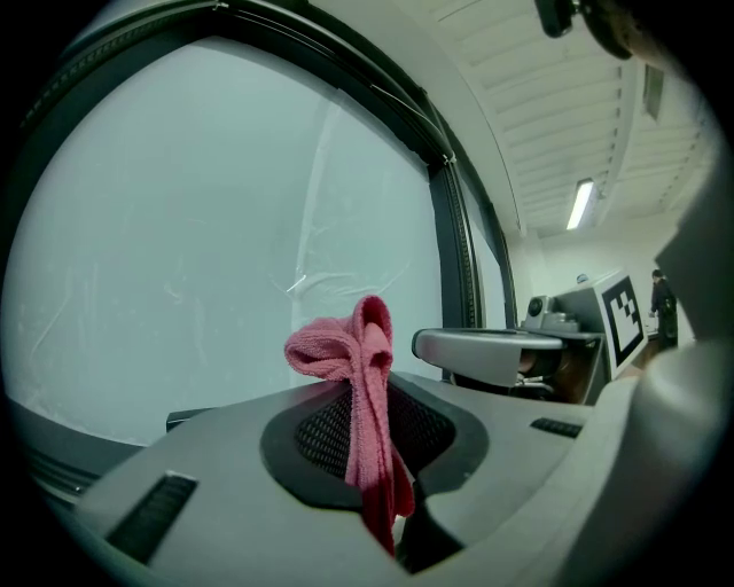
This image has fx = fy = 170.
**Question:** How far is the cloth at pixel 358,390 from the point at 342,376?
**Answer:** 1.2 cm.

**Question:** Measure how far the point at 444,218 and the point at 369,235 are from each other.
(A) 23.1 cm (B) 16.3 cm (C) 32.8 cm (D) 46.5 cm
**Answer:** C

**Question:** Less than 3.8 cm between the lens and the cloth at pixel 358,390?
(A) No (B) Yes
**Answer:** A

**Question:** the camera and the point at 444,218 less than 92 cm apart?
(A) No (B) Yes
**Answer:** B

